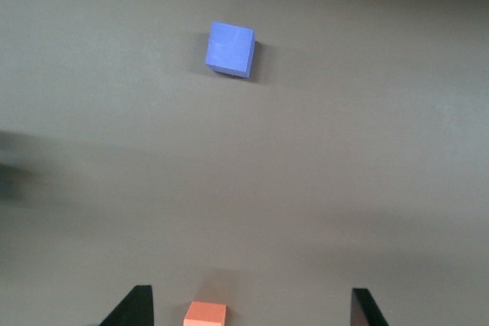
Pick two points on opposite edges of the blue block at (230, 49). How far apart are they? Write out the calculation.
Actual size ≈ 6.4 cm
Edge pixels: (208, 45), (252, 53)
Size in pixels = √((252 - 208)² + (53 - 45)²) = 45 px
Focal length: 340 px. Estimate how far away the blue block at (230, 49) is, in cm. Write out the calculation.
Depth = focal length · actual size / size in pixels = 340 · 6.4 / 45 = 48.4 cm
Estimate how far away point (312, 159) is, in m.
0.558
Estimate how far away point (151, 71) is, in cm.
53.6
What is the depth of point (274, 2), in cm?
52.6
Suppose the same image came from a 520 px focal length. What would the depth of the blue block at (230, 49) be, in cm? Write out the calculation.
Depth = focal length · actual size / size in pixels = 520 · 6.4 / 45 = 74.0 cm
